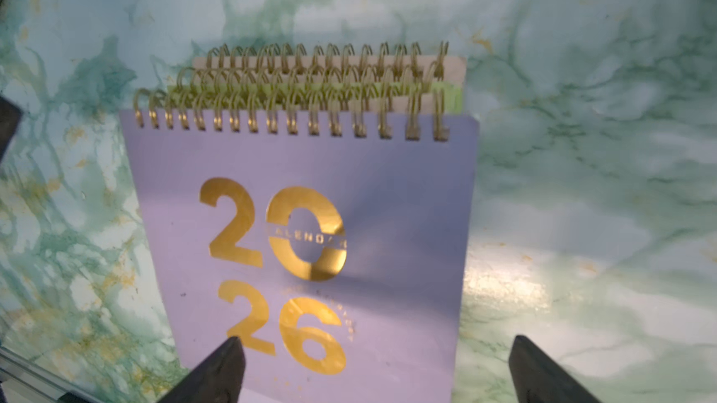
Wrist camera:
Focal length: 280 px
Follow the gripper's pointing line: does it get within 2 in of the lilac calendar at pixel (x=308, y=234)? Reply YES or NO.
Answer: YES
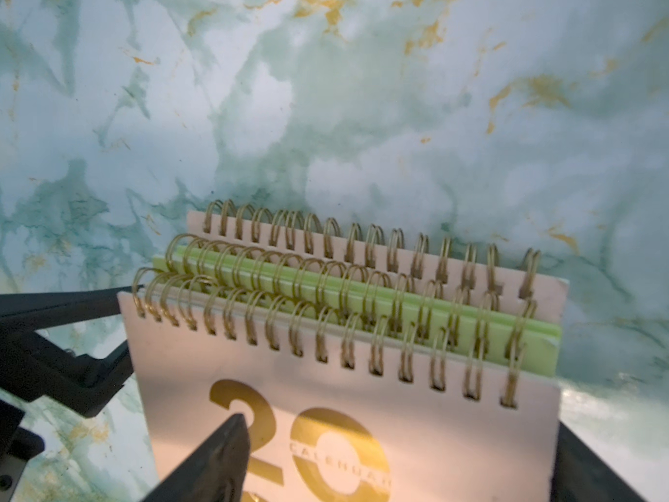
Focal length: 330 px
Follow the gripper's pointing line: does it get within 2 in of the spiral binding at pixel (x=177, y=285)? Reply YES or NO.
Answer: NO
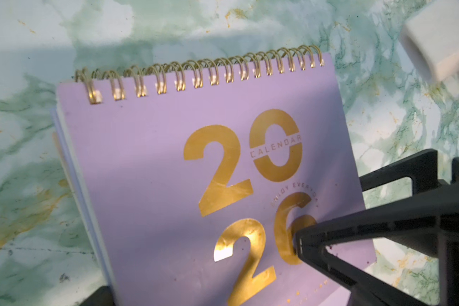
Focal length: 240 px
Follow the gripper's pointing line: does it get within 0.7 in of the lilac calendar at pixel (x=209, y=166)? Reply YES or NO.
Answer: NO
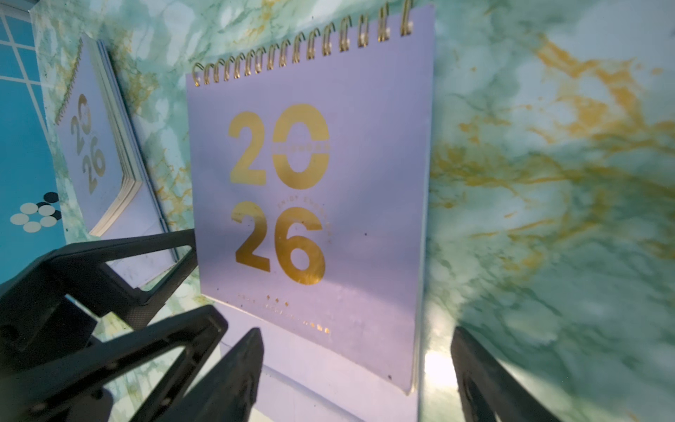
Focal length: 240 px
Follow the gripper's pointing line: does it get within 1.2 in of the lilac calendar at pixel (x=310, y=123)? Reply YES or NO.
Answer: NO
